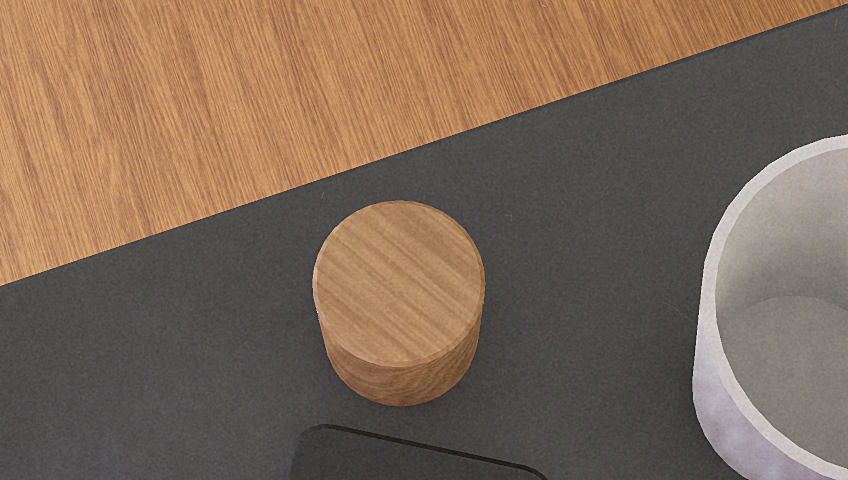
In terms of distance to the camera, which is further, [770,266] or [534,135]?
[534,135]

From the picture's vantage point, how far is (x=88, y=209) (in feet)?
4.482

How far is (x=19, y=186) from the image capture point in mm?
1372

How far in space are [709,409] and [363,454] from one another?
0.091 m

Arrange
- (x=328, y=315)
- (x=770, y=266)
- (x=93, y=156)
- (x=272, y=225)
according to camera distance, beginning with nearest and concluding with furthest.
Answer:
(x=328, y=315) < (x=770, y=266) < (x=272, y=225) < (x=93, y=156)

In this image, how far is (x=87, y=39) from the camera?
141.0 cm

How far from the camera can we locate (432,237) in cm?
40.7

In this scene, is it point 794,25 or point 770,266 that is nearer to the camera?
point 770,266

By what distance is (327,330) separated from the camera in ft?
1.318

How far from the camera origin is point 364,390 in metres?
0.437

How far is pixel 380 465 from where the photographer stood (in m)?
0.434

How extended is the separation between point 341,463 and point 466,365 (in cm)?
4.2

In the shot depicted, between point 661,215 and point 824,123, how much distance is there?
5.4 centimetres

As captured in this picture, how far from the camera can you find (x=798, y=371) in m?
0.445

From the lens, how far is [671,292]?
45.6 cm

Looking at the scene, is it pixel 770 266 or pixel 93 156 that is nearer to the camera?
pixel 770 266

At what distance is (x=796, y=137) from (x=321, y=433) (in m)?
0.157

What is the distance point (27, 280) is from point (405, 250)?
0.116m

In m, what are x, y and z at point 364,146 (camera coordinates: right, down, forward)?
(-0.049, -0.078, 1.383)

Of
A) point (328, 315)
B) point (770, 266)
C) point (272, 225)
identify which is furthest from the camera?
point (272, 225)

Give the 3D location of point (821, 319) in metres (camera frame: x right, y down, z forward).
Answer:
(0.107, 0.021, 0.450)

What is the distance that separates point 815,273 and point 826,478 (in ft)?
0.306

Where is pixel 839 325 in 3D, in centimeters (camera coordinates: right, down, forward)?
(11.2, 2.3, 44.9)
